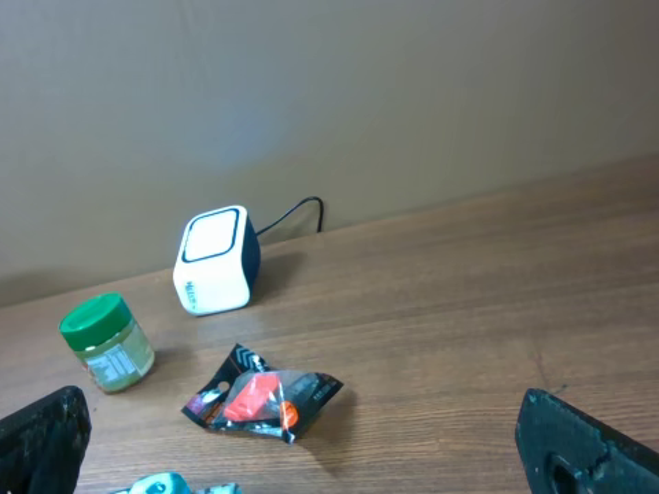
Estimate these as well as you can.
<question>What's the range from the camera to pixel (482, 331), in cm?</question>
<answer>Pixel (482, 331) appears at a camera distance of 37.7 centimeters.</answer>
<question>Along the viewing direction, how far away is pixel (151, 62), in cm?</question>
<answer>Relative to the camera, pixel (151, 62) sits at a depth of 56.2 centimeters.</answer>
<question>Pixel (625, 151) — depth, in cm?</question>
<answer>From the viewpoint of this photo, pixel (625, 151) is 56.9 centimeters away.</answer>
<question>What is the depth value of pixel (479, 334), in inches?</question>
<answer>The z-distance from the camera to pixel (479, 334) is 14.7 inches.</answer>
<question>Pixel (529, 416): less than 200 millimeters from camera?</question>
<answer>Yes.</answer>
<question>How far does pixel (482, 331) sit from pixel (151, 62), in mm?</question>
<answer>Straight-line distance, pixel (151, 62) to pixel (482, 331): 508 millimeters.</answer>
